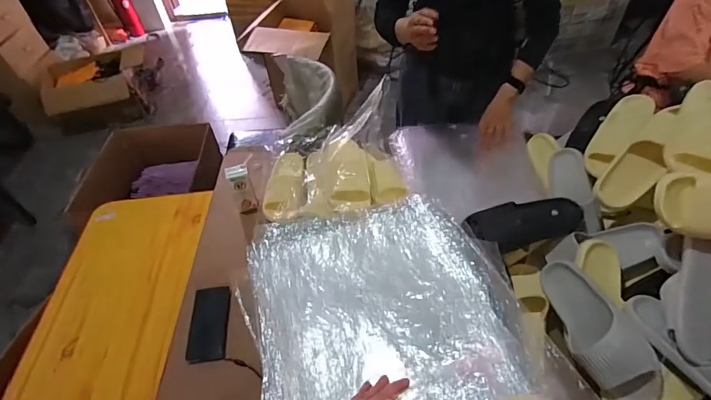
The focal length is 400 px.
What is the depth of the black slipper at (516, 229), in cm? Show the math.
Edges: (475, 237), (578, 205)
Physical size across the line of sight ~ 24.1 cm
Size in the image = sqrt((578 - 475)**2 + (237 - 205)**2) = 108 px
Distance from the camera = focal length * physical size / size in the image = 400 * 24.1 / 108 = 89.3 cm
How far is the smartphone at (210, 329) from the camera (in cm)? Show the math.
Edges: (211, 287), (204, 362)
Physical size across the line of sight ~ 16.3 cm
Size in the image = sqrt((211 - 204)**2 + (362 - 287)**2) = 75 px
Distance from the camera = focal length * physical size / size in the image = 400 * 16.3 / 75 = 86.9 cm
